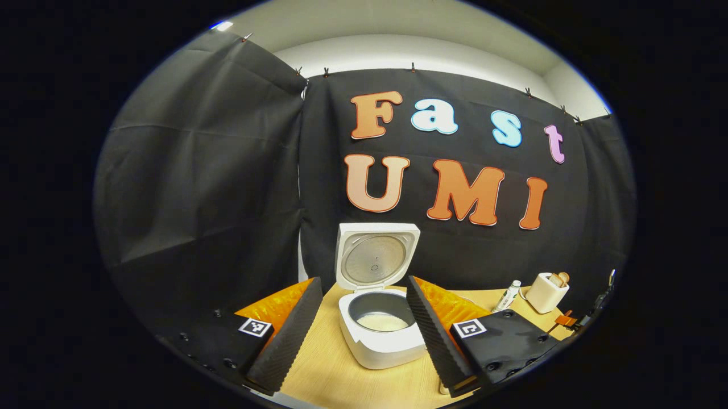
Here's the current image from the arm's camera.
Q: i need the depth for the spot at pixel 333,111
Measure in m. No need to be exact.
A: About 0.90 m from the camera.
Q: How far is the spot at pixel 345,243 from the spot at pixel 429,187? Measure in m. No need to be exact.
A: 0.54 m
Q: Tell me the distance between the spot at pixel 322,340 and the spot at pixel 325,90. Measure in m. No need to be exact.
A: About 1.41 m.
Q: The spot at pixel 361,151 is how far from the camera? Measure in m. No need to be exact.
A: It's 0.88 m away.
Q: Give me the depth of the spot at pixel 345,243. Measure in m. No need to be exact.
A: About 0.45 m from the camera.
Q: How far into the scene is the spot at pixel 476,293, counting from the camera? Measure in m. No need to be exact.
A: Roughly 0.68 m from the viewpoint.
